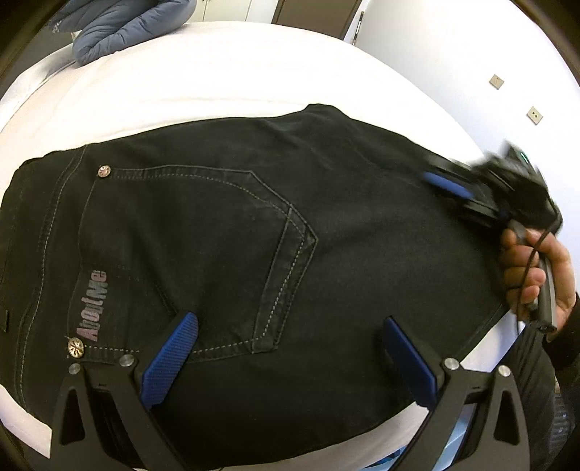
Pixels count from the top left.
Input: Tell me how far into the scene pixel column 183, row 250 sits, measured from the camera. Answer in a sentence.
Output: The range from the camera to pixel column 183, row 250 is 12.0 cm.
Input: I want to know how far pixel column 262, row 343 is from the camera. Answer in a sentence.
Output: The camera sees pixel column 262, row 343 at a depth of 11.0 cm.
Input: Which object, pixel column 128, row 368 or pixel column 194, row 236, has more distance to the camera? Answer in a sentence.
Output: In terms of distance to the camera, between pixel column 128, row 368 and pixel column 194, row 236 the larger belongs to pixel column 194, row 236.
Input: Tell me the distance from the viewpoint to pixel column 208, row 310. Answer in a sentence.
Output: The depth of pixel column 208, row 310 is 11.1 cm.
